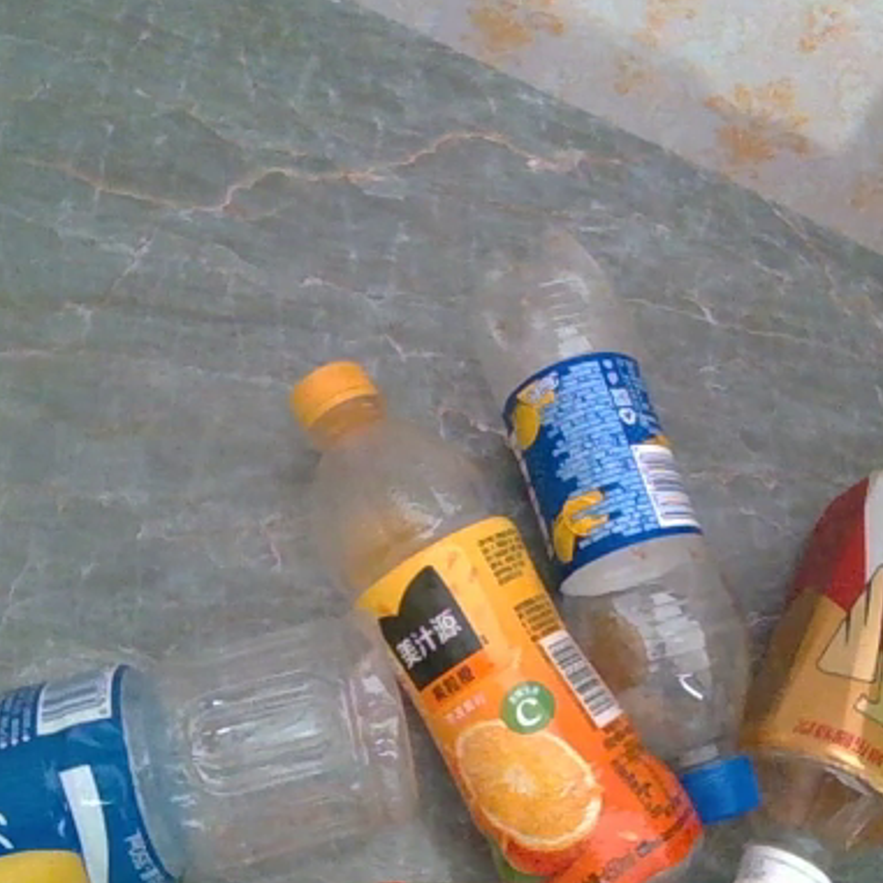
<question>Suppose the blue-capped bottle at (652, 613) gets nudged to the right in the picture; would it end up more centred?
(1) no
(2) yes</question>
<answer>(1) no</answer>
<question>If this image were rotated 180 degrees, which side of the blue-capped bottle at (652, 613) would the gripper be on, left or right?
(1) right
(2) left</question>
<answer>(1) right</answer>
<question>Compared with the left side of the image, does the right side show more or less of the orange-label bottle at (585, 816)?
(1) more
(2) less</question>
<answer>(1) more</answer>
